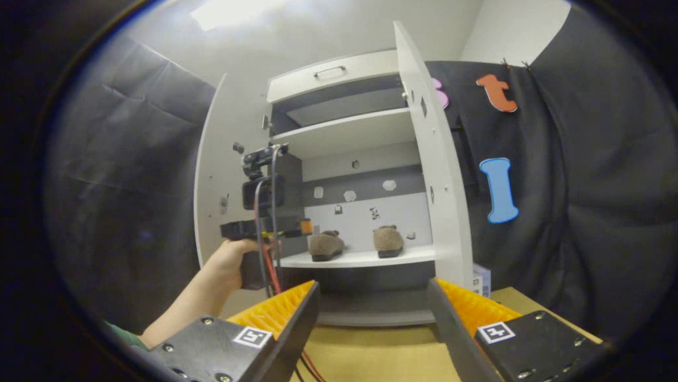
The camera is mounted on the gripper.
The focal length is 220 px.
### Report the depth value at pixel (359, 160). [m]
About 0.860 m.

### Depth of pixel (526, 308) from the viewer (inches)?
Pixel (526, 308) sits about 16.4 in away.

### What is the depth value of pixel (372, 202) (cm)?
81.2 cm, roughly.

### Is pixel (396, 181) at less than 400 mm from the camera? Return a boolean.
false

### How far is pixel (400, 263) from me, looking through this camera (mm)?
Maybe 482 mm.

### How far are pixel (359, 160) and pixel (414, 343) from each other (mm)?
Straight line: 784 mm.

